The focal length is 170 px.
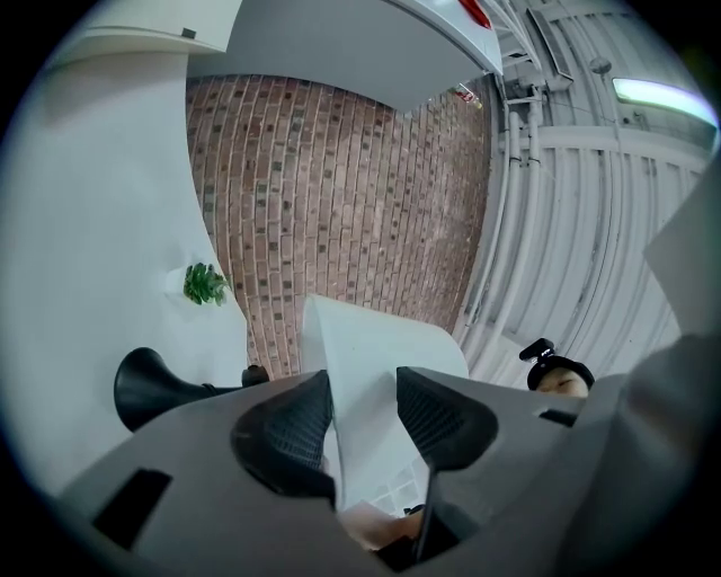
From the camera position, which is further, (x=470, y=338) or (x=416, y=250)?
(x=470, y=338)

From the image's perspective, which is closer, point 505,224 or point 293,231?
point 293,231

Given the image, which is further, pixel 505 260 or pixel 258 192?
pixel 505 260

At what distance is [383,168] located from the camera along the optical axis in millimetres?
844

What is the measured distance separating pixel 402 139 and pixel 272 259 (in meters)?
1.02

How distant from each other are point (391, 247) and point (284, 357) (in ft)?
3.21

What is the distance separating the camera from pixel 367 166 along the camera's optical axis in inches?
31.69

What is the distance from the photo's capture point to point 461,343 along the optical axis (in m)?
1.67

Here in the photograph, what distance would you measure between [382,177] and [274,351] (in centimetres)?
120.5

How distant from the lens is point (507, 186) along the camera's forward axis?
1078 millimetres

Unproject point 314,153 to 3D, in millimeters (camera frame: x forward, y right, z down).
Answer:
(681, -228, -638)

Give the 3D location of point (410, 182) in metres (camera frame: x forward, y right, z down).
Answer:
(0.940, 0.299, -0.650)

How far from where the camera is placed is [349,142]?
2.365 ft

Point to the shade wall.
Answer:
(372, 382)

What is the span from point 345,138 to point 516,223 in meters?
1.50

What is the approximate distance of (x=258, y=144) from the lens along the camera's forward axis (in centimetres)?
56.3

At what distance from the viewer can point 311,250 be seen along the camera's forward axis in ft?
2.77

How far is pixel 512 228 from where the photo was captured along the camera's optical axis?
1130 mm
